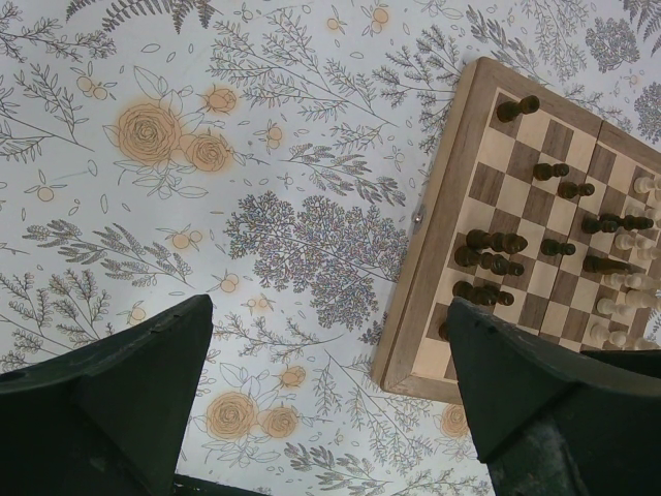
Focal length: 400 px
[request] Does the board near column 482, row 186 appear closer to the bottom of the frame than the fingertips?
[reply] no
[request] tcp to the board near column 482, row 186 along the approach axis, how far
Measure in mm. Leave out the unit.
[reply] 181
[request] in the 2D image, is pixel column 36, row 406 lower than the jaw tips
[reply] yes
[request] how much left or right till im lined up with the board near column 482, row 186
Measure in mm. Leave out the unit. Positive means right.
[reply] 128
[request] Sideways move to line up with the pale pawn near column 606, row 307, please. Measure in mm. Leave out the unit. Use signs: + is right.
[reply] 270
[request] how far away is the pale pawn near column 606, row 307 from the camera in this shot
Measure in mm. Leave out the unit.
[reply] 390
